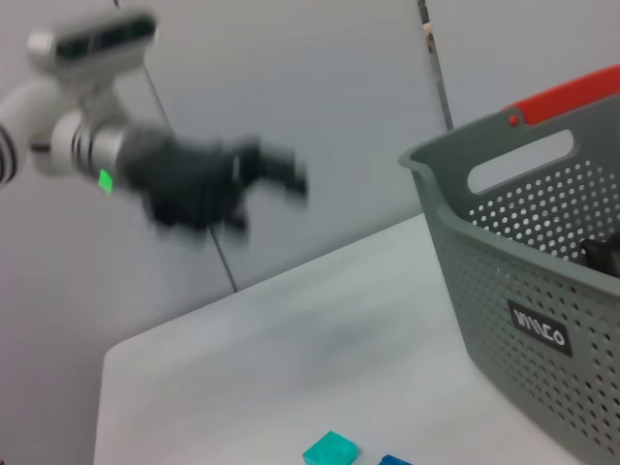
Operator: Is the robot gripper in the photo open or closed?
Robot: The dark gripper's jaws look open, though it is blurry.
Operator: How much distance separates the camera from the bin near x=523, y=290? Give it in cm. Reply in plain English.
Robot: Maybe 35.4 centimetres.
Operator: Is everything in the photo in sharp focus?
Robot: No, the robot arm and gripper are strongly blurred, while the basket is much clearer.
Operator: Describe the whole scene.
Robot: A blurry robot arm with a dark gripper reaches in from the left over a white table. A grey perforated basket with a red handle stands on the right, and a teal piece and a partly visible blue piece lie near the bottom edge. Plain light-coloured panels form the background.
